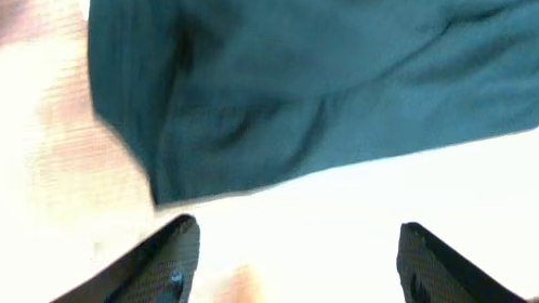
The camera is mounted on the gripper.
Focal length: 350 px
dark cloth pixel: (x=365, y=42)
